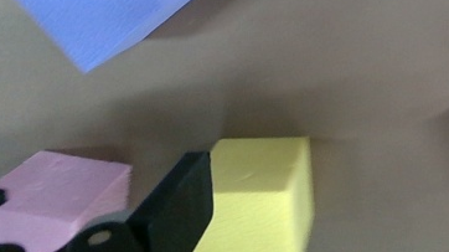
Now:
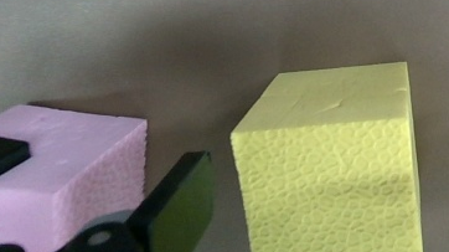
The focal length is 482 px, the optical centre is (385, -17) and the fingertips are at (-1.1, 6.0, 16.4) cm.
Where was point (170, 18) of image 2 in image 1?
[148, 99]
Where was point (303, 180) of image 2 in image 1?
[224, 223]
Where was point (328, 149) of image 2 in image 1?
[240, 206]
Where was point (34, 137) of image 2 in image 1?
[53, 177]
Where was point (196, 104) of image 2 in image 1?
[165, 155]
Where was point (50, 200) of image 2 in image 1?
[69, 229]
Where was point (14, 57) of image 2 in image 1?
[37, 118]
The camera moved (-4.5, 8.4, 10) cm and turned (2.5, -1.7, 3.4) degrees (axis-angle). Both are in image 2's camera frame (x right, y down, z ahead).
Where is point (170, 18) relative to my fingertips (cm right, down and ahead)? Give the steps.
In image 1: (148, 99)
Lens distortion: small
With the camera's turn undone = (148, 99) rotated by (-2.5, 1.7, -3.4) degrees = (171, 133)
Shift in y = 133 - 18 = 115 px
Pixels from centre = 133 - (-17) = 150 px
Depth = (focal length * move down - pixels from centre * move ahead) / shift = (482 * 8.4 - 150 * 10) / 115 = (4048.8 - 1500) / 115 = 2548.8 / 115 = 22.2 cm
Right of the camera = (x - centre x) * depth / focal length = (170 - 385) * 22.2 / 482 = -9.9 cm
Down from the camera = (y - centre y) * depth / focal length = (18 - (-17)) * 22.2 / 482 = 1.6 cm
Offset = (right, down, depth) - fingertips = (-9.9, 1.6, 22.2) - (-1.1, 6.0, 16.4) = (-8.8, -4.4, 5.8) cm
Would closing now pinch that exact spot? no
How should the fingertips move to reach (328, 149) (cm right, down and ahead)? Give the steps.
In image 1: (240, 206)
Lens distortion: small
With the camera's turn undone = (240, 206) rotated by (-2.5, 1.7, -3.4) degrees = (267, 238)
Shift in y = 238 - 149 = 89 px
Pixels from centre = 238 - (-17) = 255 px
Depth = (focal length * move down - pixels from centre * move ahead) / shift = (482 * 8.4 - 255 * 10) / 89 = (4048.8 - 2550) / 89 = 1498.8 / 89 = 16.8 cm
Right of the camera = (x - centre x) * depth / focal length = (328 - 385) * 16.8 / 482 = -2.0 cm
Down from the camera = (y - centre y) * depth / focal length = (149 - (-17)) * 16.8 / 482 = 5.8 cm
Offset = (right, down, depth) - fingertips = (-2.0, 5.8, 16.8) - (-1.1, 6.0, 16.4) = (-0.9, -0.2, 0.4) cm
Would closing now pinch that exact spot? maybe
